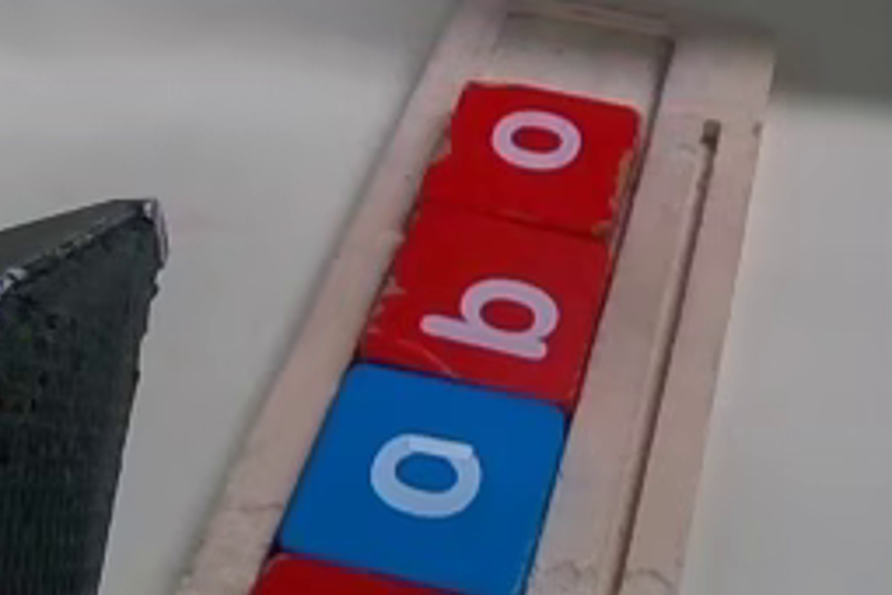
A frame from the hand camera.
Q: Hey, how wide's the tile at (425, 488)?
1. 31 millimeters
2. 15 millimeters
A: 1. 31 millimeters
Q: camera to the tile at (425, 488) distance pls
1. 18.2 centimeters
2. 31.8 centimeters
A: 1. 18.2 centimeters
